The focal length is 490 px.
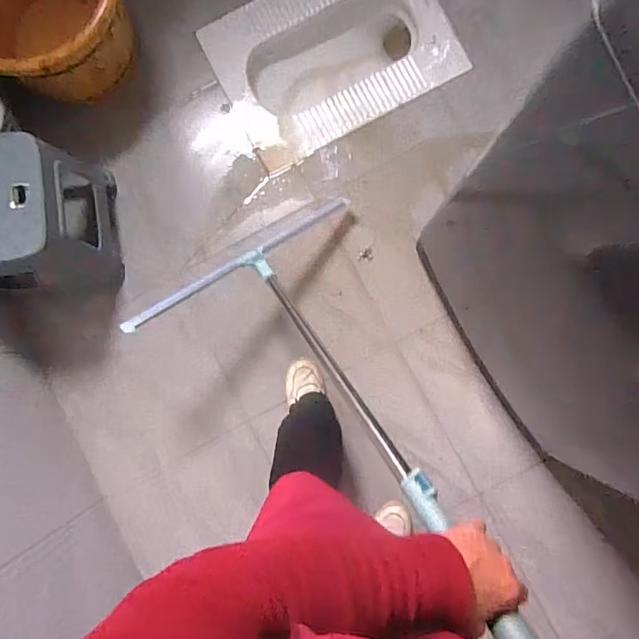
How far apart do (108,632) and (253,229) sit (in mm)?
1069

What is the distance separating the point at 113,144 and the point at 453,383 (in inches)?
43.17

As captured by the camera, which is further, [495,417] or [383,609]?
[495,417]

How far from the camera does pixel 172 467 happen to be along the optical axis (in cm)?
118.2

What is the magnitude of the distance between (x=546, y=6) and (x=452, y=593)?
1.459 m

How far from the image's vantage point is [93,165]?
4.284ft

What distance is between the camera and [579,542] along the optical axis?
1156 mm

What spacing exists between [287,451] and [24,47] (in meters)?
1.331

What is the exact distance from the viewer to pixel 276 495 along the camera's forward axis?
74.9cm

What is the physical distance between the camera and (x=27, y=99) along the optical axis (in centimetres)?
131.9

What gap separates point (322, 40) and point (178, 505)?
1.293 metres

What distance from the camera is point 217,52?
1.323m

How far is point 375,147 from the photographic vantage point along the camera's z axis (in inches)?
48.95

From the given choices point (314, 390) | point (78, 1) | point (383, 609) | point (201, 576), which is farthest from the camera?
point (78, 1)

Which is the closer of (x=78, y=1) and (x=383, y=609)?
(x=383, y=609)

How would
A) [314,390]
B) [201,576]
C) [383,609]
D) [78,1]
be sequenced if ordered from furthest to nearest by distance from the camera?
[78,1] > [314,390] > [383,609] > [201,576]

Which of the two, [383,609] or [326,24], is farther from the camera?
[326,24]

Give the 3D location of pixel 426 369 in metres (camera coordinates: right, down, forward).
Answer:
(0.264, 0.124, 1.223)

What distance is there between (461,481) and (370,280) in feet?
1.726

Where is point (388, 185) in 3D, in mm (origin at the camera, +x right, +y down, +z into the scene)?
(171, -335, 1223)

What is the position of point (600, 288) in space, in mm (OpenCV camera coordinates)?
(666, -73, 1181)

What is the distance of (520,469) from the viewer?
3.794ft

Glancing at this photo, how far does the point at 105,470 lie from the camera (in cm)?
117.2
